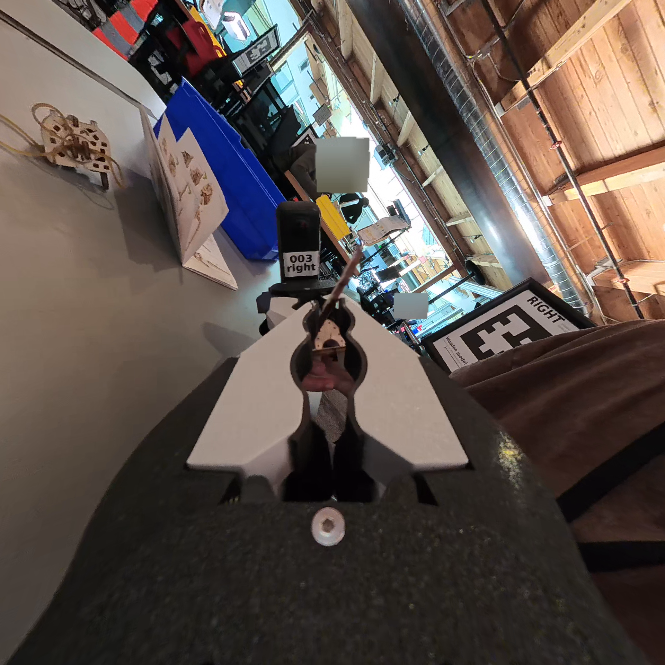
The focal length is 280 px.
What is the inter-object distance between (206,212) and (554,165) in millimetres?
4618

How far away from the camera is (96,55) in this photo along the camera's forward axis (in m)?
0.476

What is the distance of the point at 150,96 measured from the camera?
59.4cm

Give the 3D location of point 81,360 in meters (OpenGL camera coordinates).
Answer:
(-0.153, -0.017, -0.170)

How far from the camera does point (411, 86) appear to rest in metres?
3.616

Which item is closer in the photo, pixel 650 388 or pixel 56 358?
pixel 56 358

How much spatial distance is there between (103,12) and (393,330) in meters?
4.998

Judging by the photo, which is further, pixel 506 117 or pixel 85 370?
pixel 506 117

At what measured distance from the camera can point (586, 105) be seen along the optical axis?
9.143 feet

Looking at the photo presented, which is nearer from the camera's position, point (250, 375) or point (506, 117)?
point (250, 375)

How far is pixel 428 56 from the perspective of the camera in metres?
3.396

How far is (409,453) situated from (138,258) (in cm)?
30.3

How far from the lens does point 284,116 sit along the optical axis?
187.6cm

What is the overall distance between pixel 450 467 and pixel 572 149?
15.422 feet

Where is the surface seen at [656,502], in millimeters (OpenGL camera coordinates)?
(237, -124, -204)

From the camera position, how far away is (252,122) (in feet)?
9.529

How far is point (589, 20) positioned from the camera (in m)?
2.042
